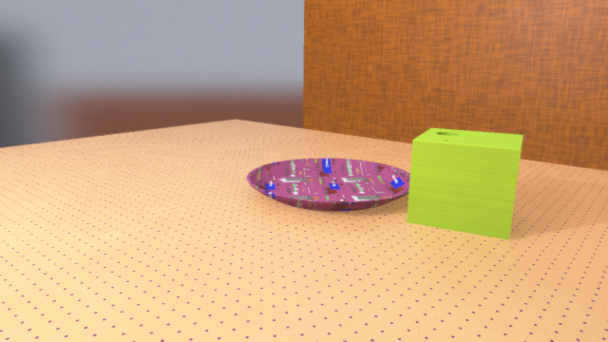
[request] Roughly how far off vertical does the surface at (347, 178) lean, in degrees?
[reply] 90
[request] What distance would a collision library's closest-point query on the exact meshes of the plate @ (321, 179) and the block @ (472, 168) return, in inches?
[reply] 0.2
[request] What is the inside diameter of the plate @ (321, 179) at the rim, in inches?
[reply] 6.2
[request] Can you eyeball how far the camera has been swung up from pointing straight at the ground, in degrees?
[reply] 76
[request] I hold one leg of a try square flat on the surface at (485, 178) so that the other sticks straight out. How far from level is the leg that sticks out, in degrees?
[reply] 0
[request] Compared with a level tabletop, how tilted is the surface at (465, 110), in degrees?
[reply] 90
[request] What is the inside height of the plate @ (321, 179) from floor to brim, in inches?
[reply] 0.5
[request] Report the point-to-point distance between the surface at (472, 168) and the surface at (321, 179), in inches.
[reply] 6.9
